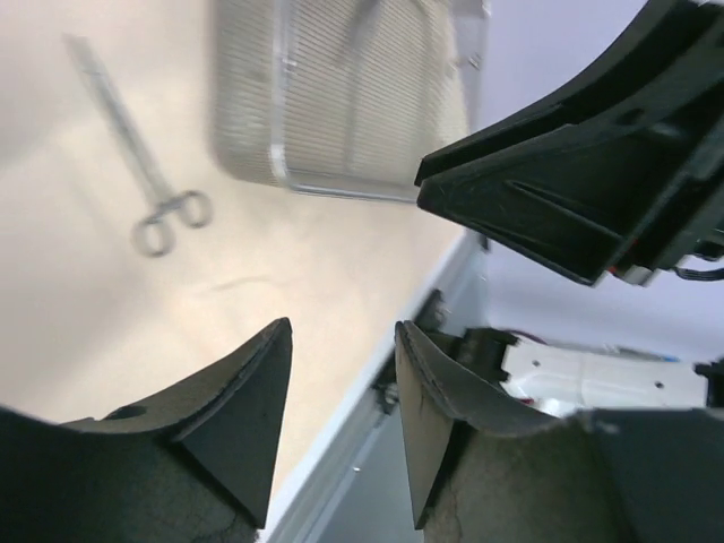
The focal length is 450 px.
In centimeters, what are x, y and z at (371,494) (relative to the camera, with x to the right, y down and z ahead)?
(1.6, 29.6, 60.1)

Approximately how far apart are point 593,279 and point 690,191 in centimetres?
4.6

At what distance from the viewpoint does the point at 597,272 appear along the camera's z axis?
17.7 cm

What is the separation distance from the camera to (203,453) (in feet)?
0.227

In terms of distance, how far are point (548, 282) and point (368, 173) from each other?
50.8cm

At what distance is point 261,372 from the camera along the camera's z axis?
10.7 centimetres

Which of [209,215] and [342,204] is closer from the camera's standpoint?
[209,215]

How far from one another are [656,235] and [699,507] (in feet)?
0.573

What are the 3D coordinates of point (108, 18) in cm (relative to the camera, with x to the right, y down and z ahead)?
(-13.7, -14.1, 24.0)

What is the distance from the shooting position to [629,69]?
173 millimetres

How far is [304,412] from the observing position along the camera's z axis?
44.1cm

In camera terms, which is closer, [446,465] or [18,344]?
[446,465]

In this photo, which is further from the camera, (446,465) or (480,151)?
(480,151)

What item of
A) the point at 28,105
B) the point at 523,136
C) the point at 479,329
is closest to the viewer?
the point at 523,136

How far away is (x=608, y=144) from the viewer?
160mm

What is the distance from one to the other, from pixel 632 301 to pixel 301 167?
0.664 m

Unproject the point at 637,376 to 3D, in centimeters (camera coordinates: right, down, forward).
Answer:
(28.3, 10.1, 44.9)

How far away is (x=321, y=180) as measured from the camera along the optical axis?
41.1 centimetres

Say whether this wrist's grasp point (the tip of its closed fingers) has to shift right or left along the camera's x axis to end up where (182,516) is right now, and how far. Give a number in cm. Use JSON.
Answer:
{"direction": "left", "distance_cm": 2.1}

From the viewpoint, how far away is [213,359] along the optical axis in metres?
0.334

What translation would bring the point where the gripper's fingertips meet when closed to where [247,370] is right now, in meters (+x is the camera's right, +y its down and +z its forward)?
(-0.020, 0.003, -0.052)

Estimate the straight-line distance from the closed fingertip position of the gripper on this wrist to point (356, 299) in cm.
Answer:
34.1

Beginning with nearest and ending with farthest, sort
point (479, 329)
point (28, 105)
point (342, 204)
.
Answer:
1. point (28, 105)
2. point (342, 204)
3. point (479, 329)

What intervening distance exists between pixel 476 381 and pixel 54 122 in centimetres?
24.7

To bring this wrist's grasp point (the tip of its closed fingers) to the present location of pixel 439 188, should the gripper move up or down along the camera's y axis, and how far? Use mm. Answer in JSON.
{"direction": "up", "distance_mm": 53}

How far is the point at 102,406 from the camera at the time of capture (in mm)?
268

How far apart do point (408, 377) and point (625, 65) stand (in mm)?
153
